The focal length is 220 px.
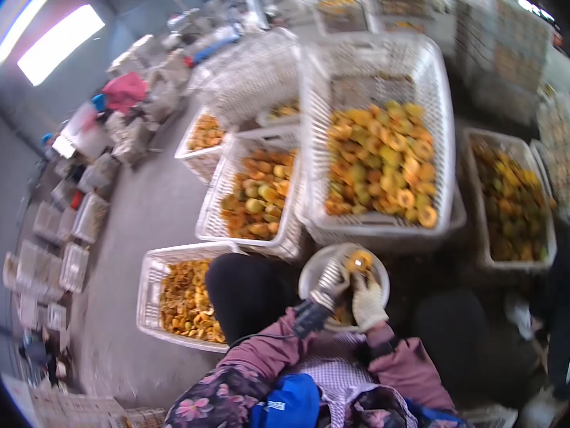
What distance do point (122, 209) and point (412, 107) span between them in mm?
2256

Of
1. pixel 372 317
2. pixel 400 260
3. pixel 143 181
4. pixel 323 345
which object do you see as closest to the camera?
pixel 372 317

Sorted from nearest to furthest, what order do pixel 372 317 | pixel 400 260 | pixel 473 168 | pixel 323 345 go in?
pixel 372 317 → pixel 323 345 → pixel 473 168 → pixel 400 260

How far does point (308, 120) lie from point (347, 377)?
568 mm

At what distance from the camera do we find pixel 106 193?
6.387 feet

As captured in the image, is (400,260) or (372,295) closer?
(372,295)

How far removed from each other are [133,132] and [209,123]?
186.8 centimetres

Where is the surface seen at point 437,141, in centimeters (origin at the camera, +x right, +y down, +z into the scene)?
(39.4, -19.3, 44.5)

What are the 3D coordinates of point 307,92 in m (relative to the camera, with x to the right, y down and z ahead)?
(0.053, -0.302, 0.483)

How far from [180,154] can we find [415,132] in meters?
1.086

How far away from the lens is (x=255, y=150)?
39.50 inches

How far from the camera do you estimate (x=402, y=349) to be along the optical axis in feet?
0.955

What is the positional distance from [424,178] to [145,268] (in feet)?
3.515

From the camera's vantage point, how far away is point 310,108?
0.501 meters

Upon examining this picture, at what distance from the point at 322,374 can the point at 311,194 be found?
1.347 feet

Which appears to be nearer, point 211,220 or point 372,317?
point 372,317

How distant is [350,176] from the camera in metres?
0.661

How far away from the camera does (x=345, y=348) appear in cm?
39.8

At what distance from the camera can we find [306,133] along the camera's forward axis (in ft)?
1.658

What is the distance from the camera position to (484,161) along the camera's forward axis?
54.8 cm

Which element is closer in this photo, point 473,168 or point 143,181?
point 473,168

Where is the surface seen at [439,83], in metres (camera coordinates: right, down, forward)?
(0.367, -0.320, 0.356)

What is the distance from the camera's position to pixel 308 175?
53.5 centimetres
